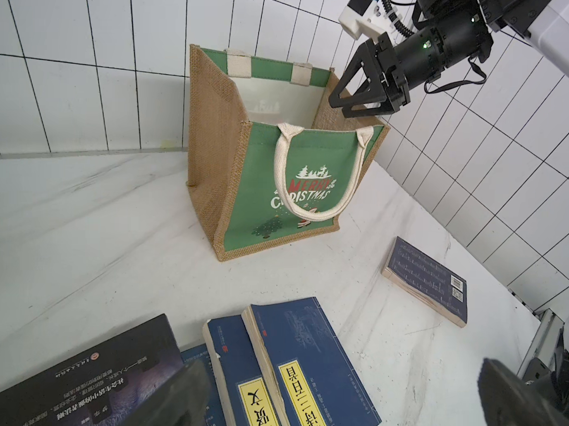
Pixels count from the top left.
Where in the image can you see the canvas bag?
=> (312,167)
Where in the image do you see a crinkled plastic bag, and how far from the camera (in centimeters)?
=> I'd need a view that shows the crinkled plastic bag, and this one doesn't.
